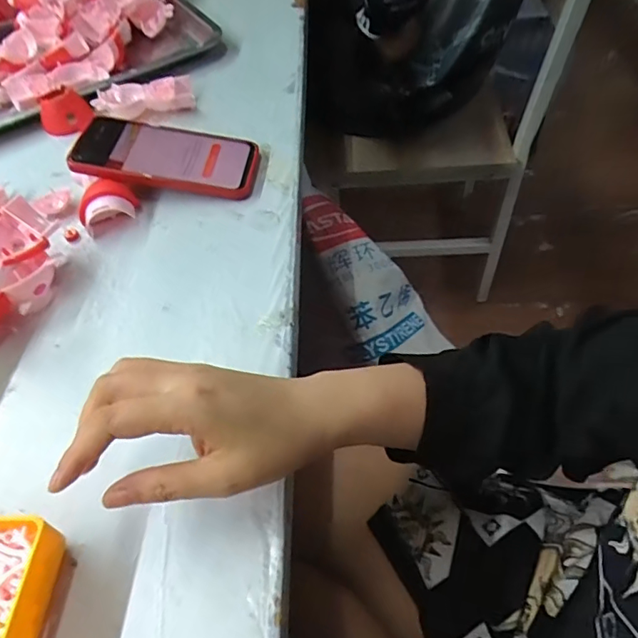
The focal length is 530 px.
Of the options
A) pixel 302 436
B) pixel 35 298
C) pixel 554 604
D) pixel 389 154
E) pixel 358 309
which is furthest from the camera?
pixel 389 154

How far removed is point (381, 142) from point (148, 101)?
529mm

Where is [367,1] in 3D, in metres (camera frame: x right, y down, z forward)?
(0.069, -0.449, 0.744)

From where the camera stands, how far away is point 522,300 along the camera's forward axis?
1279 millimetres

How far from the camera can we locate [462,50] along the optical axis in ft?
2.52

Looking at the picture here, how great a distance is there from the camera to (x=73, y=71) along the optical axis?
23.52 inches

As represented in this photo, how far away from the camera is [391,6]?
72.6 centimetres

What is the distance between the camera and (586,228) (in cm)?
128.8

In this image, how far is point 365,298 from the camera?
0.83m

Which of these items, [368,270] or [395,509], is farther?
[368,270]

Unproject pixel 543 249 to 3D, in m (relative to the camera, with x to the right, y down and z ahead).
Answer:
(0.555, -0.172, 1.301)

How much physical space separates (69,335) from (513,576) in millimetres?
516

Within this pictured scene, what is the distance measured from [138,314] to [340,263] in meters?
0.47

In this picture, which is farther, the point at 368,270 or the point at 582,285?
the point at 582,285

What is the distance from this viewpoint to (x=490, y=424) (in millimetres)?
343

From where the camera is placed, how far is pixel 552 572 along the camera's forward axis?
1.348ft

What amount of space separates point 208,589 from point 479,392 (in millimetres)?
203

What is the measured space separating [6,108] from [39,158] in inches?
4.24

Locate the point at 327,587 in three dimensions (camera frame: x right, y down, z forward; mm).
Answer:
(8, 235, 460)

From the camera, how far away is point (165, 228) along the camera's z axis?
47.1 cm

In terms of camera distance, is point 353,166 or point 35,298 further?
point 353,166

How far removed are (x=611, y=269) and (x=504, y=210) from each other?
44.2 cm

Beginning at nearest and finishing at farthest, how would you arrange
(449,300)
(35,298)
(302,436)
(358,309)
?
(302,436)
(35,298)
(358,309)
(449,300)
